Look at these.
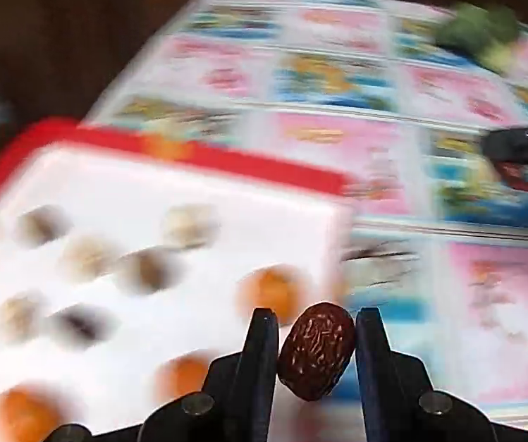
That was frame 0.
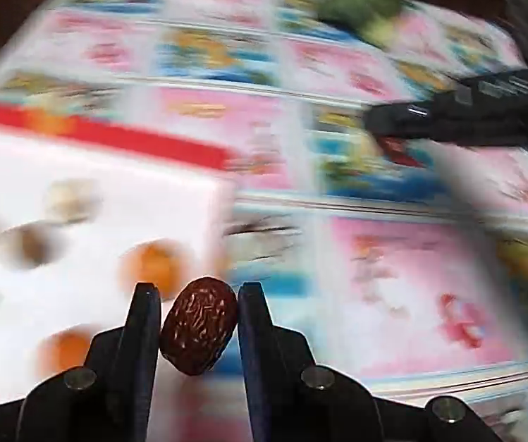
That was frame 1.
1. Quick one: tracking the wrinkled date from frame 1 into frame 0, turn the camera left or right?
Right.
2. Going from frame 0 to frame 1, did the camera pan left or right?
Right.
